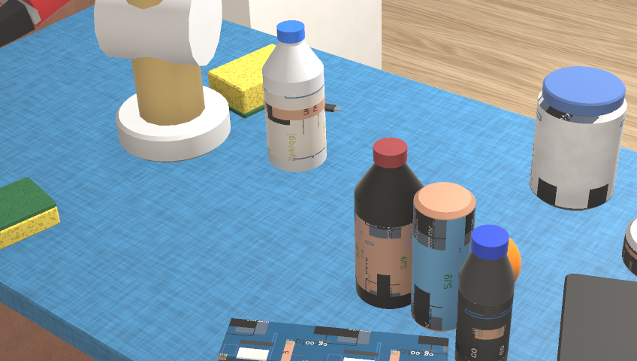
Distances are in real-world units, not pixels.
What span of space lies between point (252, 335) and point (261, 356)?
1.08 inches

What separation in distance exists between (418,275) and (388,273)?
0.040 metres

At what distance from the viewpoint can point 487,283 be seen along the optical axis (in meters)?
0.819

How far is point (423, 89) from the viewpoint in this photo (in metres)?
1.294

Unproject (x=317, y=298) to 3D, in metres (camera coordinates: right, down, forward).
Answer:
(-0.001, 0.112, 0.966)

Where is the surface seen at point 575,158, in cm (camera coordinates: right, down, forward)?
(26.0, -2.2, 102.6)

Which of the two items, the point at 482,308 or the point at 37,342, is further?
the point at 37,342

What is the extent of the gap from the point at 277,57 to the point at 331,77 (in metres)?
0.251

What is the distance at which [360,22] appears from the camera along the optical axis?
7.708 feet

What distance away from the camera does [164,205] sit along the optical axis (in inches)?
43.36

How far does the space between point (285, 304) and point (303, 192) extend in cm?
18.7

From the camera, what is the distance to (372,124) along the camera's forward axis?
4.028 feet

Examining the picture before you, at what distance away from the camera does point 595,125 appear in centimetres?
100.3

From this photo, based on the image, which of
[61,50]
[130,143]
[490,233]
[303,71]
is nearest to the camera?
[490,233]

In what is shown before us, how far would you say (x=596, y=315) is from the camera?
915 millimetres

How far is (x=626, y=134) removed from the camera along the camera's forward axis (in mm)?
2463

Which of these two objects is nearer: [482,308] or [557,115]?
[482,308]
